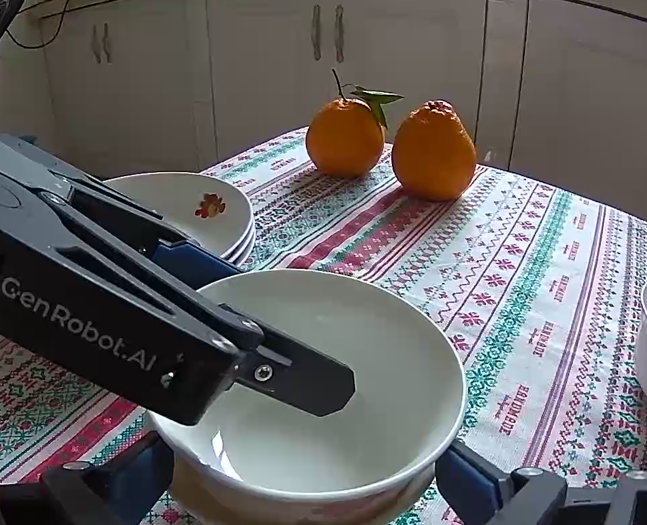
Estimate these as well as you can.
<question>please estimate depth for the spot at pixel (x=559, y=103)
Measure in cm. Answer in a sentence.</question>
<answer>The camera sees the spot at pixel (x=559, y=103) at a depth of 93.9 centimeters.</answer>
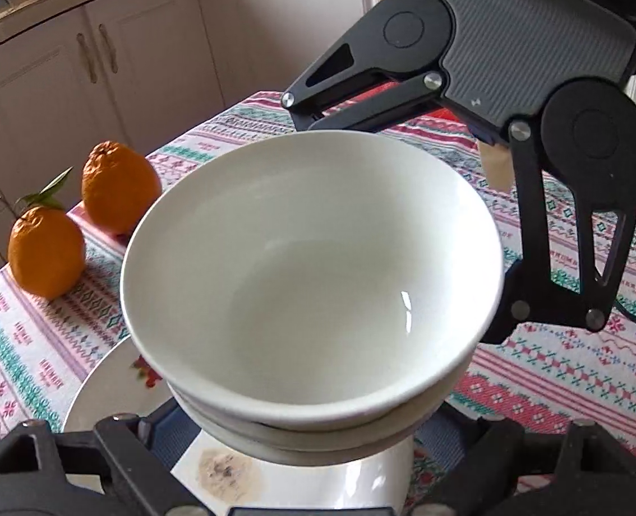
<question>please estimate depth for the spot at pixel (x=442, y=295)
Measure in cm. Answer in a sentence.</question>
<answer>The camera sees the spot at pixel (x=442, y=295) at a depth of 12.9 centimeters.</answer>
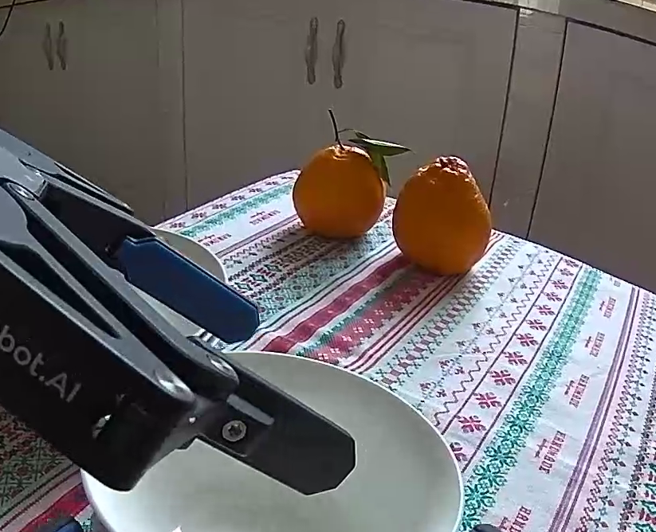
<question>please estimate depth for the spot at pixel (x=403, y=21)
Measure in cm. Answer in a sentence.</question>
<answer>The camera sees the spot at pixel (x=403, y=21) at a depth of 106.9 centimeters.</answer>
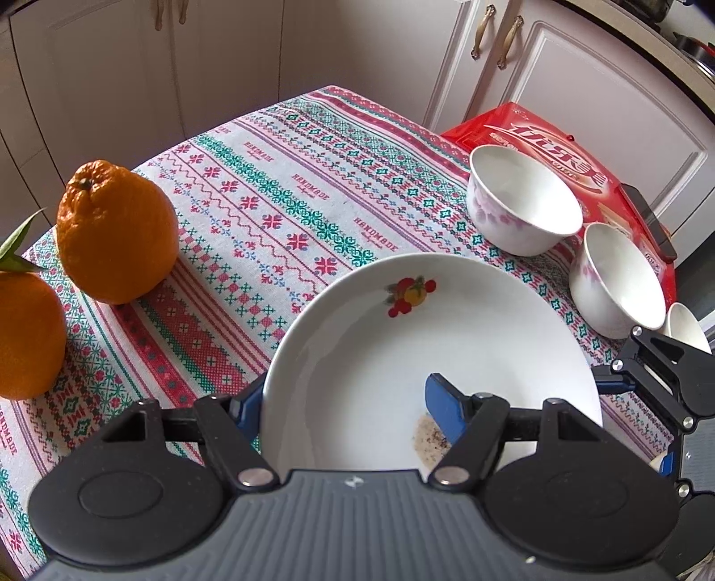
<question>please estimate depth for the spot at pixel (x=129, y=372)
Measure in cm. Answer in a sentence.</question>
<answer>The camera sees the spot at pixel (x=129, y=372) at a depth of 16.4 centimeters.</answer>
